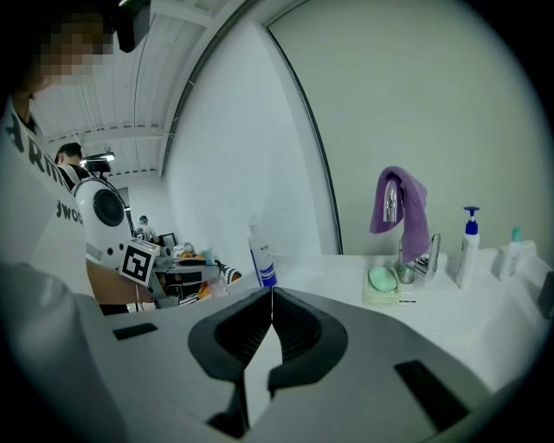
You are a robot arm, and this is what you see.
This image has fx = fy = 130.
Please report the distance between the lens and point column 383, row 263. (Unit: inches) 11.5 in
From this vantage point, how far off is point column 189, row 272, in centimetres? 20.6 cm
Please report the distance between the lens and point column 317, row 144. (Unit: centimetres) 51.8 cm
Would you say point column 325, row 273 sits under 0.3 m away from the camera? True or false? False
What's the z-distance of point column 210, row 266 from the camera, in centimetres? 23.9 cm
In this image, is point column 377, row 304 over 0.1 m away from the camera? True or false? True
